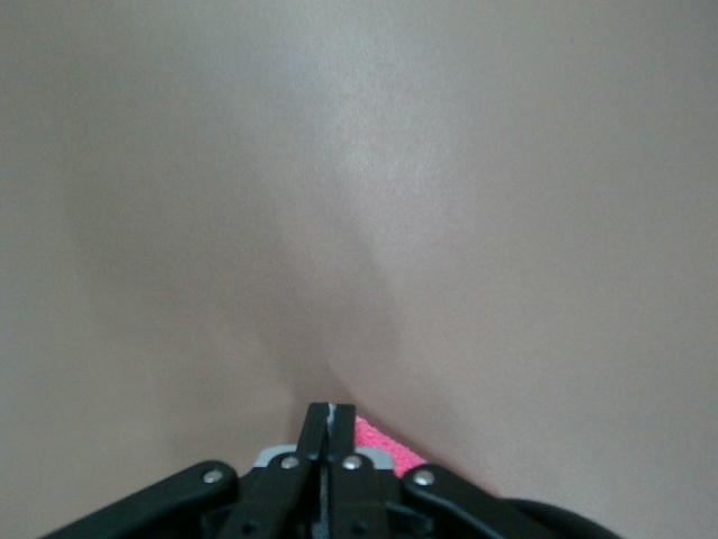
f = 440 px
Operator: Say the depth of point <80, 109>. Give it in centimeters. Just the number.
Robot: 19.8
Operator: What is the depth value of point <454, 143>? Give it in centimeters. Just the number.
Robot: 19.1
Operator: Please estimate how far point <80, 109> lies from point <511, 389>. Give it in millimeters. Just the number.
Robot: 230
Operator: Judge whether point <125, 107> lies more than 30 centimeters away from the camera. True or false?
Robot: false
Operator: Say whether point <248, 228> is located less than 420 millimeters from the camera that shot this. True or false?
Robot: true
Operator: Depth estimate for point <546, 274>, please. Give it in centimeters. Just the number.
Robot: 18.5
